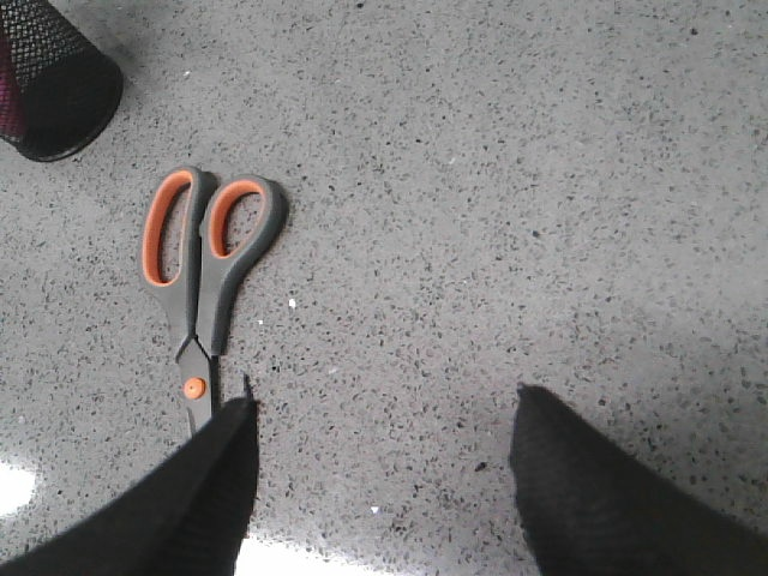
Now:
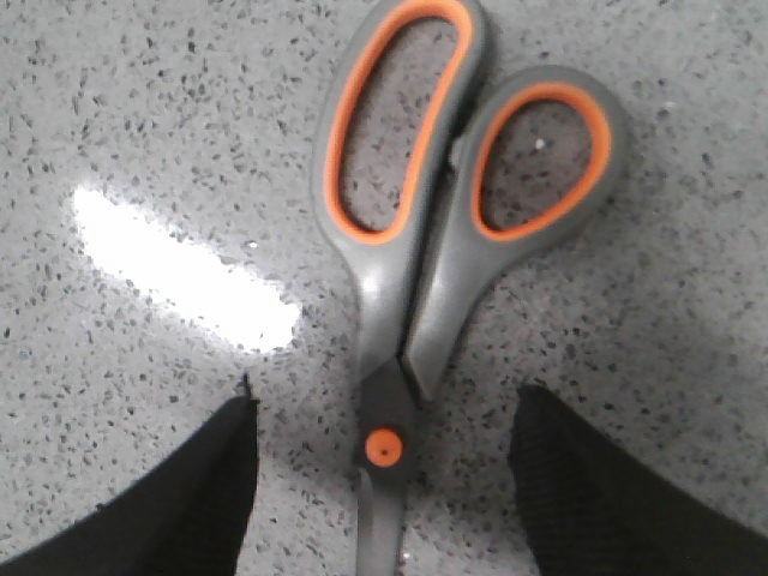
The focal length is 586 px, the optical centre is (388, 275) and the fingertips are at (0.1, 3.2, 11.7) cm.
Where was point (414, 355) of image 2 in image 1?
[199, 332]
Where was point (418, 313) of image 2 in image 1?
[197, 309]
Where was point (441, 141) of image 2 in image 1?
[191, 226]
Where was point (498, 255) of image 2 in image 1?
[228, 264]
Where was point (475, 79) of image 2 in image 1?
[205, 197]
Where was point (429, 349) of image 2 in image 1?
[204, 325]
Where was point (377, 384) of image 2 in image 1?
[185, 356]
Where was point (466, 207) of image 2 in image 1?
[209, 249]
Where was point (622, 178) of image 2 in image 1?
[293, 212]
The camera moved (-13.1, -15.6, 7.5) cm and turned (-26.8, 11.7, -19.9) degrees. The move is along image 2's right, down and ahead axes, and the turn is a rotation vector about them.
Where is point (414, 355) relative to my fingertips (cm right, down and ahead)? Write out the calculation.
In image 1: (199, 332)
Lens distortion: small
Corrected for the turn = (199, 332) rotated by (26.8, -11.7, 19.9) degrees = (71, -67)
Parallax in y = -67 - 355 = -422 px
Pixels from centre = -67 - 275 = -342 px
Depth = (focal length * move down - pixels from centre * move ahead) / parallax = (586 * (-15.6) - (-342) * 7.5) / (-422) = (-9141.6 - (-2565)) / (-422) = -6576.6 / (-422) = 15.6 cm
Right of the camera = (x - centre x) * depth / focal length = (414 - 388) * 15.6 / 586 = 0.7 cm
Down from the camera = (y - centre y) * depth / focal length = (355 - 275) * 15.6 / 586 = 2.1 cm
From the fingertips = (right, down, depth) - fingertips = (0.7, 2.1, 15.6) - (0.1, 3.2, 11.7) = (0.6, -1.1, 3.9) cm
Is that point where the fingertips would close? no
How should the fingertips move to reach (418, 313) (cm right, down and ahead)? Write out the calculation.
In image 1: (197, 309)
Lens distortion: small
Corrected for the turn = (197, 309) rotated by (26.8, -11.7, 19.9) degrees = (73, -98)
Parallax in y = -98 - 313 = -411 px
Pixels from centre = -98 - 275 = -373 px
Depth = (focal length * move down - pixels from centre * move ahead) / parallax = (586 * (-15.6) - (-373) * 7.5) / (-411) = (-9141.6 - (-2797.5)) / (-411) = -6344.1 / (-411) = 15.4 cm
Right of the camera = (x - centre x) * depth / focal length = (418 - 388) * 15.4 / 586 = 0.8 cm
Down from the camera = (y - centre y) * depth / focal length = (313 - 275) * 15.4 / 586 = 1.0 cm
From the fingertips = (right, down, depth) - fingertips = (0.8, 1.0, 15.4) - (0.1, 3.2, 11.7) = (0.7, -2.2, 3.7) cm
Is that point where the fingertips would close? no
